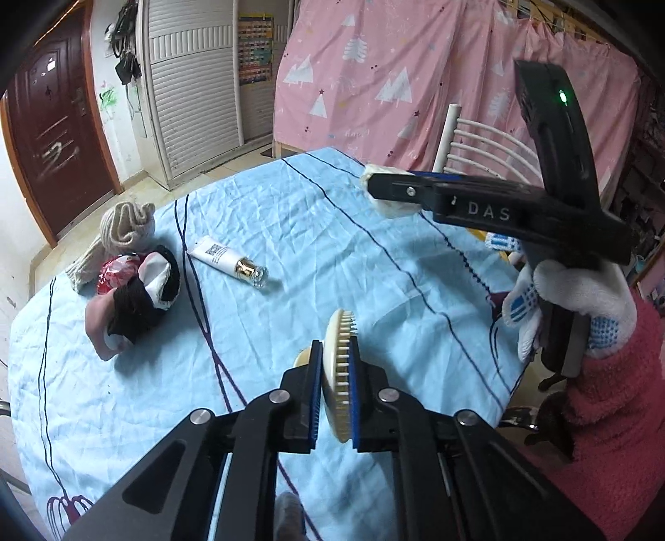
pixel x=332, y=486 camera distance: 4.4in.
distance camera to pixel x=438, y=335: 7.1in.
pixel x=157, y=185 camera range: 65.1in.
nearer of pixel x=392, y=206 and pixel x=437, y=247: Pixel x=392, y=206.
pixel x=406, y=325 z distance from camera: 7.3in.
